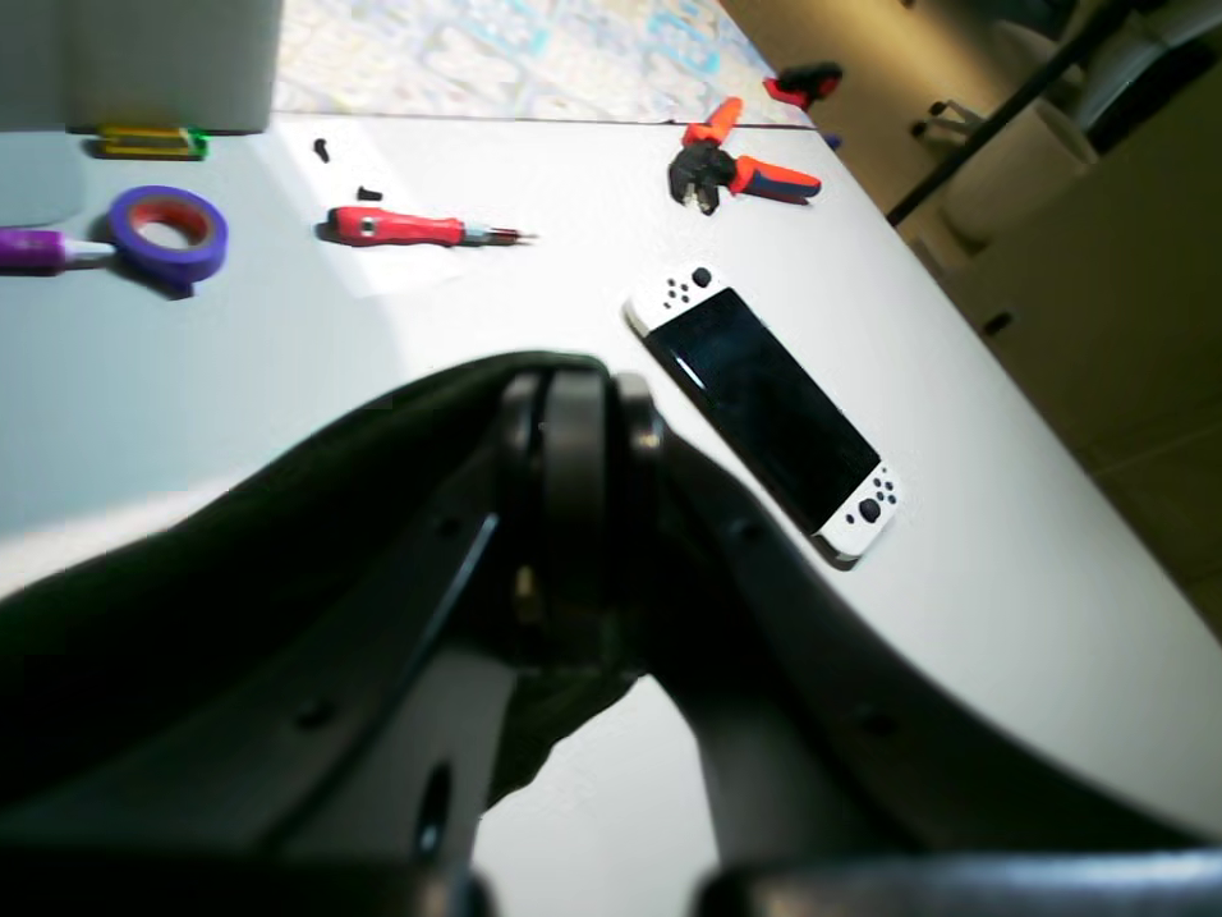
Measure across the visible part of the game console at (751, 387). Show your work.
Physical size ≈ 23.3 cm
Endpoints: (660, 281), (877, 534)
Size in the image = sqrt((877 - 660)^2 + (534 - 281)^2) = 333 px
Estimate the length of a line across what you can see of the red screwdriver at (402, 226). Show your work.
Physical size ≈ 11.5 cm
Endpoints: (318, 225), (505, 228)
Size in the image = sqrt((505 - 318)^2 + (228 - 225)^2) = 187 px
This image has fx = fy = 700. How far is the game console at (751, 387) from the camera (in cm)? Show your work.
Distance from the camera = focal length * physical size / size in the image = 700 * 23.3 / 333 = 49.0 cm
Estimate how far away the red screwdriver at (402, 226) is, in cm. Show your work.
Distance from the camera = focal length * physical size / size in the image = 700 * 11.5 / 187 = 43.0 cm
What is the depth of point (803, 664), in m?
0.063
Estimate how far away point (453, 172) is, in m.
0.478
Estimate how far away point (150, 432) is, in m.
0.298
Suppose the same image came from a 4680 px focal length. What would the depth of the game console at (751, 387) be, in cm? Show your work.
Distance from the camera = focal length * physical size / size in the image = 4680 * 23.3 / 333 = 327.5 cm
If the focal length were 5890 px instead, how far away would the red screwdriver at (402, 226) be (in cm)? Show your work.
Distance from the camera = focal length * physical size / size in the image = 5890 * 11.5 / 187 = 362.2 cm
